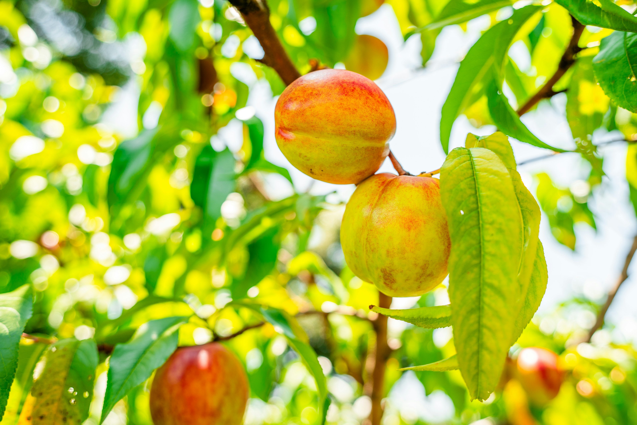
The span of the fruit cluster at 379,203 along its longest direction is 0.143 m.
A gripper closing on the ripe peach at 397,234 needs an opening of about 0.058 m.
